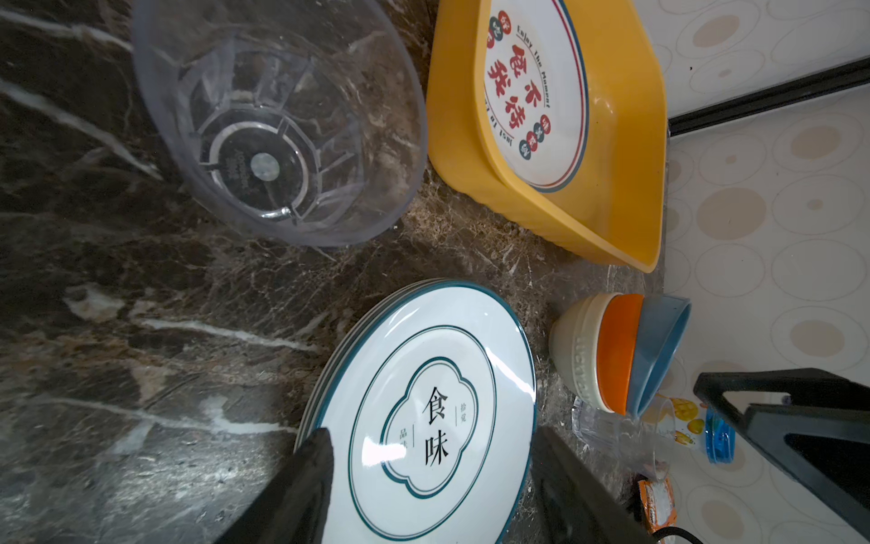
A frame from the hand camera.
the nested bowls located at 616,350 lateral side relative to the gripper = right
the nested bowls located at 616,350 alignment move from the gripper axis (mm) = right by 168; down by 91
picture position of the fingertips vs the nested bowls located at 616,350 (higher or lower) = lower
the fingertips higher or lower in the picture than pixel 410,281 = lower
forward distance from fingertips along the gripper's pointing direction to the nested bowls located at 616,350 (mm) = 149
